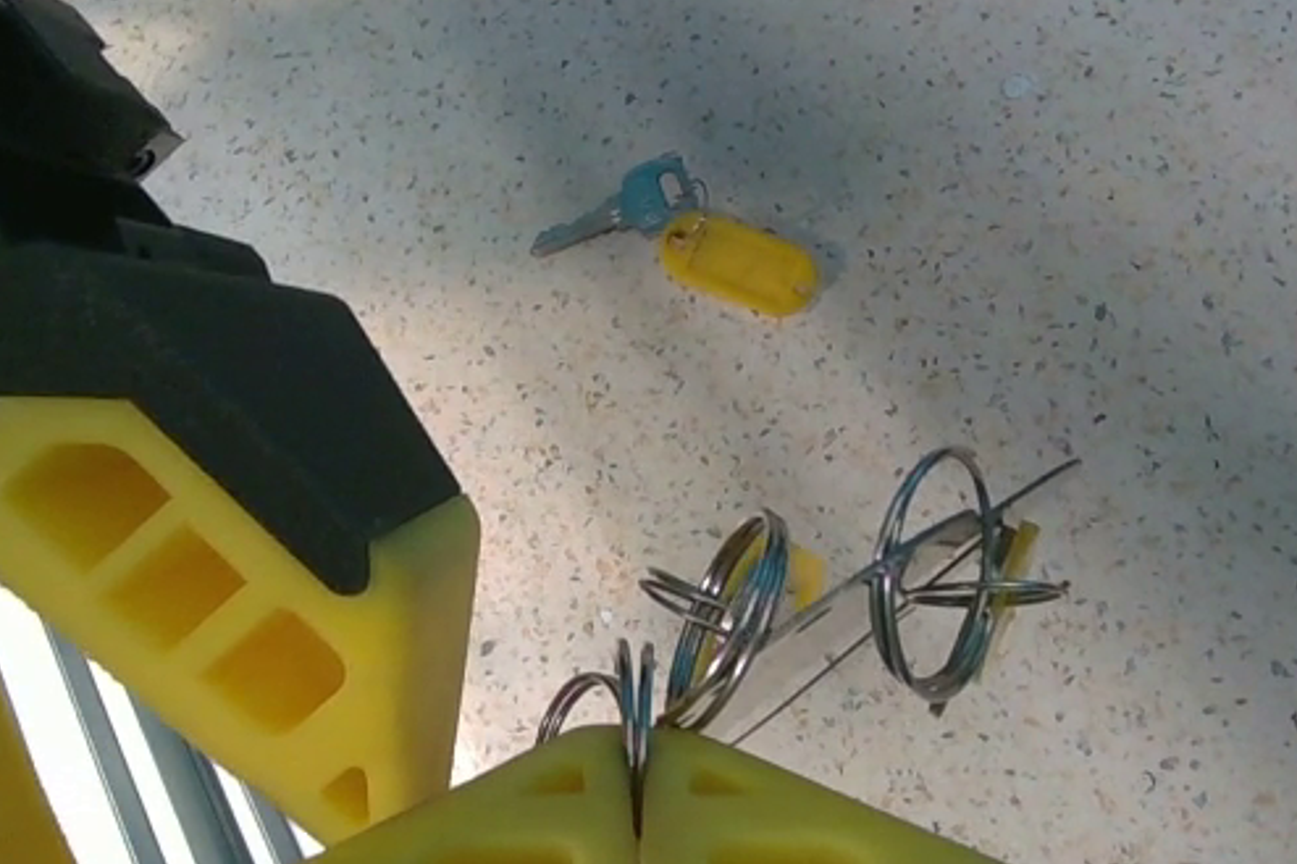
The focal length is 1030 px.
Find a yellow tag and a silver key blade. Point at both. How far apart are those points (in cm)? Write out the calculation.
Yellow tag: pixel (746, 266), depth: about 30.1 cm
Silver key blade: pixel (555, 240), depth: about 32.0 cm
Offset across the image: about 5.8 cm
Depth offset = 32.0 - 30.1 = 1.9 cm
Distance = sqrt(offset across the image^2 + depth offset^2) = sqrt(5.8^2 + 1.9^2) = 6.1 cm
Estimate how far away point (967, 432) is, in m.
0.275
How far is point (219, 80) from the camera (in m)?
0.377
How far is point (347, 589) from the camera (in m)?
0.091
